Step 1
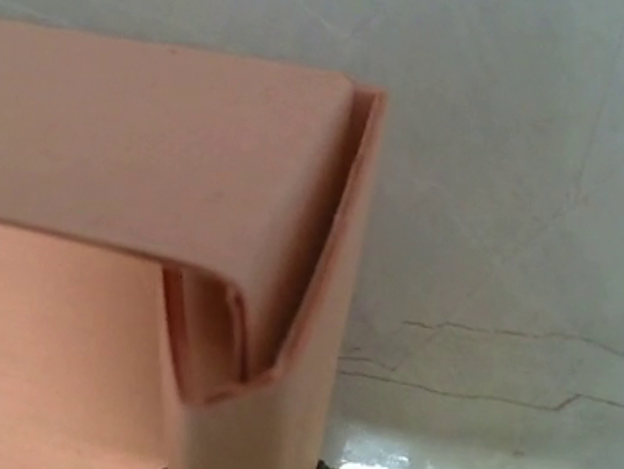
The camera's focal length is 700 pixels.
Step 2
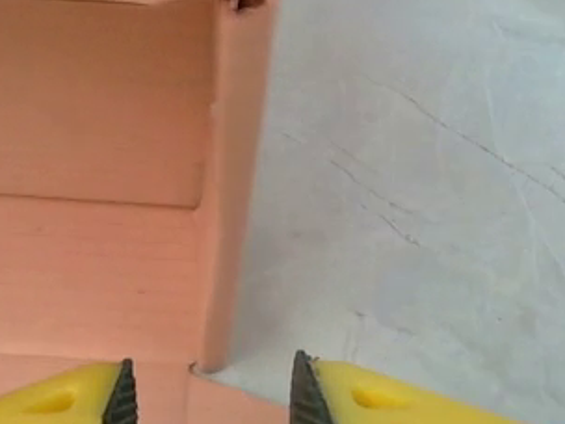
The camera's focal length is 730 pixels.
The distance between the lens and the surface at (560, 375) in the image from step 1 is 4.1 inches.
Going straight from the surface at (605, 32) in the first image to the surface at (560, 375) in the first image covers 1.8 inches.
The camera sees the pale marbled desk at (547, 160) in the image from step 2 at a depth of 7.6 inches.
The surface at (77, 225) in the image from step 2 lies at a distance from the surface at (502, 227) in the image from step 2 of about 4.0 inches.
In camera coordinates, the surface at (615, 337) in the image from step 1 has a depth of 4.0 inches.
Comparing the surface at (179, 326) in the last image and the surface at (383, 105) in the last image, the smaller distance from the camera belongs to the surface at (179, 326) in the last image.
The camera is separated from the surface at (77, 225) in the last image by 6.7 inches.
